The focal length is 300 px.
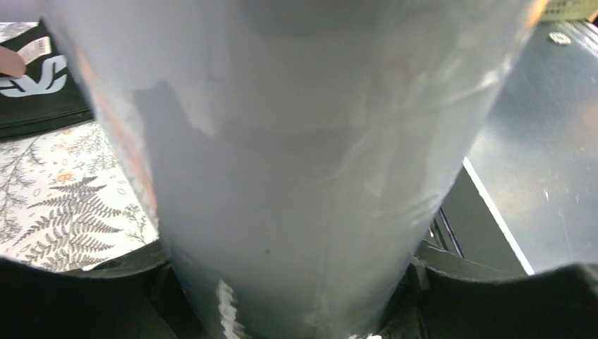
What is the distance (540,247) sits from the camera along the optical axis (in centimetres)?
32.9

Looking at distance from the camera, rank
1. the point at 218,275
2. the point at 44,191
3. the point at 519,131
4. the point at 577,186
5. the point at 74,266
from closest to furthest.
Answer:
1. the point at 218,275
2. the point at 74,266
3. the point at 44,191
4. the point at 577,186
5. the point at 519,131

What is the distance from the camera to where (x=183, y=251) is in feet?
0.235

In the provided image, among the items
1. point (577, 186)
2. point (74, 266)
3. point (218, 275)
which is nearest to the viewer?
point (218, 275)

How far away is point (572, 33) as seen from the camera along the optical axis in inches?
24.54

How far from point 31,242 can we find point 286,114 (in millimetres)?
380

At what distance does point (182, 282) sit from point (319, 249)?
4.6cm

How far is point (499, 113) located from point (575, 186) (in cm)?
14.0

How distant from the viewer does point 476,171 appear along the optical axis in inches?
15.31

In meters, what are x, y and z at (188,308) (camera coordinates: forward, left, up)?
(0.093, 0.035, -0.042)

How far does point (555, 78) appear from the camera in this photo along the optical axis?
52.3 centimetres

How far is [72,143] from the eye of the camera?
38.2 cm

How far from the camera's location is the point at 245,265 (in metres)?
0.066

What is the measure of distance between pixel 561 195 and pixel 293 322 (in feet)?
1.437

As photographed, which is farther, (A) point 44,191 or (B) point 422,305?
(A) point 44,191

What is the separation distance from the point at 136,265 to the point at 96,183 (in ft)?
1.102

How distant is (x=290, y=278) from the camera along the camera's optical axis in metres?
0.067

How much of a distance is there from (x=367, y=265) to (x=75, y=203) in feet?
1.221

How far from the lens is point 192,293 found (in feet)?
0.280

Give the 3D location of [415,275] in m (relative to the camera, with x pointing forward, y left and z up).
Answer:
(0.078, -0.029, -0.026)

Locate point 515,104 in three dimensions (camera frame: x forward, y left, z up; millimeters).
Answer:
(474, -340, 108)

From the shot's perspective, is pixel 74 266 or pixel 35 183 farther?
pixel 35 183
